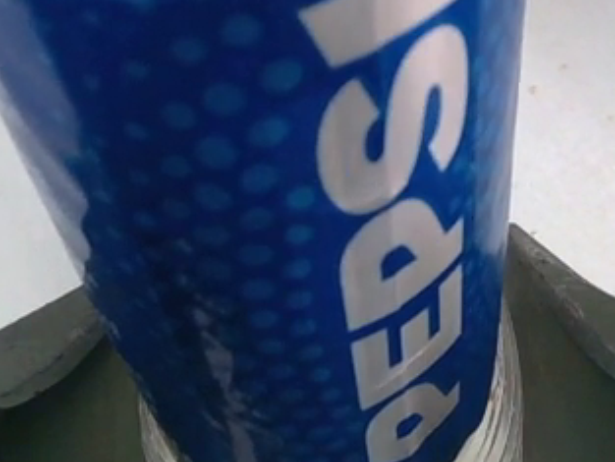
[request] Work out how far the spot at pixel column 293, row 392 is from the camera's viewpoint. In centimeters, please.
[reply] 8.1 centimeters.
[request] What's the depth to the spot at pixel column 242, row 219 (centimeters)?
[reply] 6.5 centimeters.
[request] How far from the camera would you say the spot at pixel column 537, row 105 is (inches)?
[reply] 12.2 inches.
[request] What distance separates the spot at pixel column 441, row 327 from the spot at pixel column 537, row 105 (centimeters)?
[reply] 24.7 centimeters.
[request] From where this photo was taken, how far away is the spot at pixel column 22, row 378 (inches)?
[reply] 3.3 inches.
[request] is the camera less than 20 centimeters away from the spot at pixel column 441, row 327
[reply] Yes.
